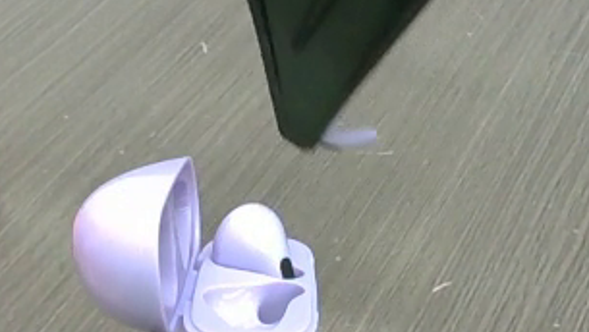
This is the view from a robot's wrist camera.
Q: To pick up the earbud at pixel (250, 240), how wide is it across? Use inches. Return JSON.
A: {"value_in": 0.5}
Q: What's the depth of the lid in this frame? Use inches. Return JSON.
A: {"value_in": 4.3}
